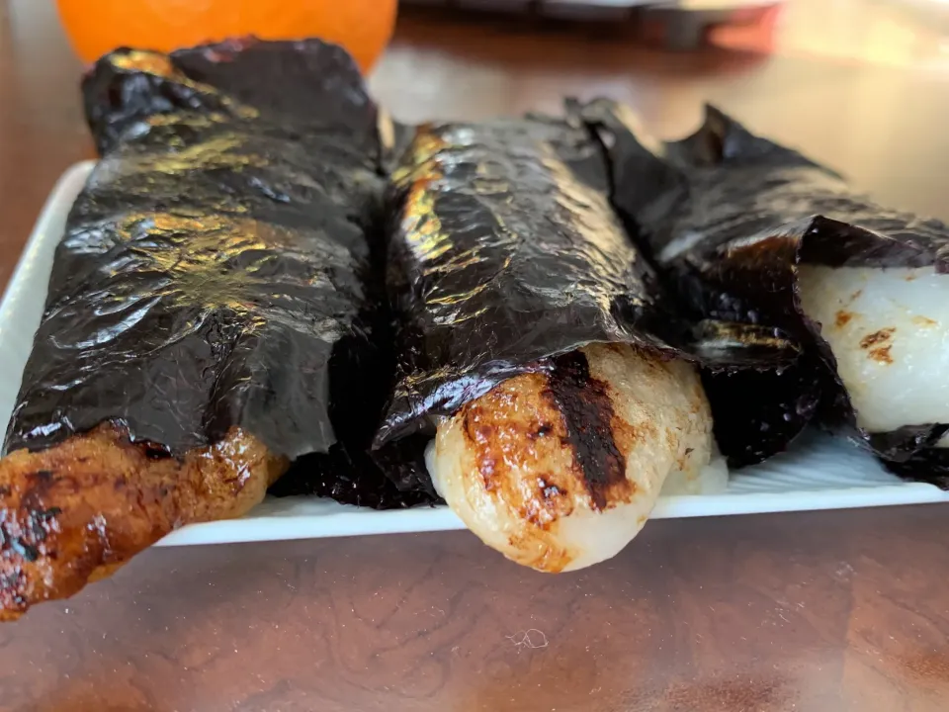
### would the nori seaweed wrap @ (517, 272) be more than 0.02 m across
Yes or no?
yes

### would the glossy seaweed @ (223, 262) be more than 0.07 m across
Yes or no?
no

### How far from the camera would you say the nori seaweed wrap @ (517, 272) is in m?
0.168 m

